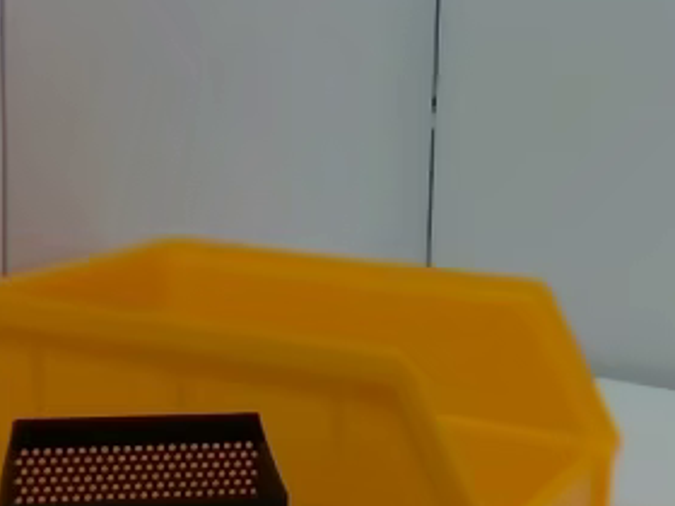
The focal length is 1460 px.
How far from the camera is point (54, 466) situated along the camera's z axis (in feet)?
1.388

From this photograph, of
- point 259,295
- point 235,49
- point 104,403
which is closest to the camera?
point 104,403

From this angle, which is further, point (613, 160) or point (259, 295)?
point (613, 160)

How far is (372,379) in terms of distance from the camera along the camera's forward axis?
18.42 inches

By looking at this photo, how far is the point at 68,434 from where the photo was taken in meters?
0.424

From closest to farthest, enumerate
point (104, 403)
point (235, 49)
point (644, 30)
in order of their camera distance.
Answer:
point (104, 403) < point (235, 49) < point (644, 30)

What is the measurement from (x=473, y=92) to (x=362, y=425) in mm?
508

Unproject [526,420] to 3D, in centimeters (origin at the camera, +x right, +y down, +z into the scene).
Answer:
(7.5, 6.6, 58.3)

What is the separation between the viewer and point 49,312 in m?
0.518

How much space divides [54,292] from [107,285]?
36 mm

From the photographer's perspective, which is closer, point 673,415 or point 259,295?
point 259,295

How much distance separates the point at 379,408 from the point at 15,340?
0.143m

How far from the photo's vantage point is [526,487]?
0.568 metres

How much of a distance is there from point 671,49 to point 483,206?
158mm

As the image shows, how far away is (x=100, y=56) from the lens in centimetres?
65.8

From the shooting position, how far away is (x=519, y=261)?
3.117 ft

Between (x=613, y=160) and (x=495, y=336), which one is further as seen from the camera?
(x=613, y=160)

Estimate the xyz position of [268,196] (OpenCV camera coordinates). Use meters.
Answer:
(-0.037, -0.031, 0.797)

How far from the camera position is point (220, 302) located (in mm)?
636

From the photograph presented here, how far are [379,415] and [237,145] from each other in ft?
1.054

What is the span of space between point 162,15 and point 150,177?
0.077m

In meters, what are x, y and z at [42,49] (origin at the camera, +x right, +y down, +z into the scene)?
(-0.125, -0.087, 0.625)

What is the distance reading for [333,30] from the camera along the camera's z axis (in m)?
0.843
